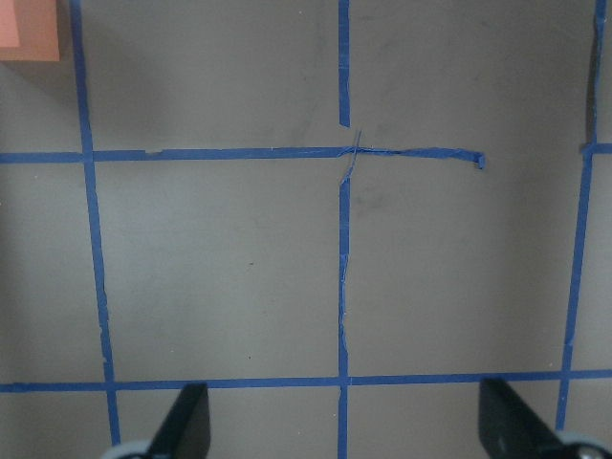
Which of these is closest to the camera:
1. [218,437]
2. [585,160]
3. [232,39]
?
[232,39]

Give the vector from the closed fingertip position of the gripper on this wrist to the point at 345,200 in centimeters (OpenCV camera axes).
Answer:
(2.5, -8.8, 27.5)

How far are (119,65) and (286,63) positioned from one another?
15.4 cm

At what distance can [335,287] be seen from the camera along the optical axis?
0.451 metres

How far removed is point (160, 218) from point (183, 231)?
2.5cm

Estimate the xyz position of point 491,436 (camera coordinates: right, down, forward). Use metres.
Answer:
(0.056, 0.062, 0.134)

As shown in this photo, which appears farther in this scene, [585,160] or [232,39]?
[585,160]

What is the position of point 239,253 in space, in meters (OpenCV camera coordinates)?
(-0.067, 0.023, 0.443)

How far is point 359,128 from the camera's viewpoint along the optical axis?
423 mm

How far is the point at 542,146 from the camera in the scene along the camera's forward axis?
43.0 cm

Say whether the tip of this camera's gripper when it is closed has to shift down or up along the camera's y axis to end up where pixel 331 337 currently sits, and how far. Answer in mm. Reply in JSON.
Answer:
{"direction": "down", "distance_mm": 52}

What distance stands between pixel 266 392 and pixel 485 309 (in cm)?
24.5

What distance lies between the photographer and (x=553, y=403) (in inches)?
18.93

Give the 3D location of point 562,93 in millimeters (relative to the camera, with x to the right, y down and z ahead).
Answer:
(243, -131, 421)

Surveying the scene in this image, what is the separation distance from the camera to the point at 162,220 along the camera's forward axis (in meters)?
0.435

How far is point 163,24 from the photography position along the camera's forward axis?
0.402 m

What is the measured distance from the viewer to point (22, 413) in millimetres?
469

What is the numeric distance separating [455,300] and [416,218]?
97mm

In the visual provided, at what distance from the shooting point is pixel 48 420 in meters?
0.471

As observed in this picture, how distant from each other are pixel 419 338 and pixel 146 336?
0.282 metres

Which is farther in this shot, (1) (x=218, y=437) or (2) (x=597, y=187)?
(1) (x=218, y=437)

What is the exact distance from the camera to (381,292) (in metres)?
0.453

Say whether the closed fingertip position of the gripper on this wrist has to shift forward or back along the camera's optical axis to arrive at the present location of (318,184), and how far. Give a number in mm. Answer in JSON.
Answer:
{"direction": "forward", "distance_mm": 271}

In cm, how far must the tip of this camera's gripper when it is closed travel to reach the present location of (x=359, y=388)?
33.4

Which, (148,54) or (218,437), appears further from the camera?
(218,437)

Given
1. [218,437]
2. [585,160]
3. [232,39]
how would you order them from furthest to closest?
[218,437] > [585,160] > [232,39]

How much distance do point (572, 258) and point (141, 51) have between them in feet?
1.529
